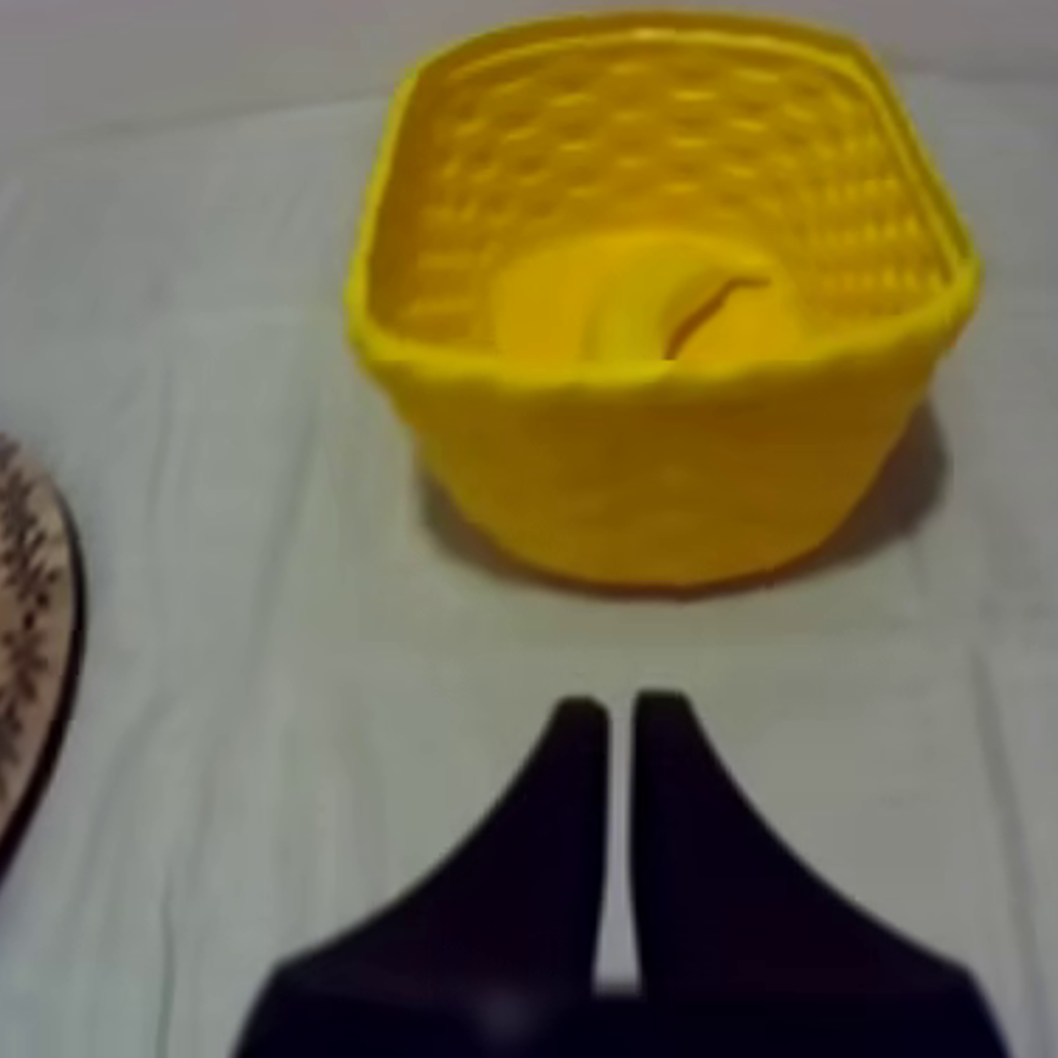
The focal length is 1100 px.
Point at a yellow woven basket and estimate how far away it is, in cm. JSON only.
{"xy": [657, 474], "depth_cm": 29.2}
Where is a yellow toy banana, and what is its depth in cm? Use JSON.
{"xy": [628, 294], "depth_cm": 43.9}
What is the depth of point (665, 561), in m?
0.332
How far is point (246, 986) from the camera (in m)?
0.265
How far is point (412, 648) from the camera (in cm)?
33.6
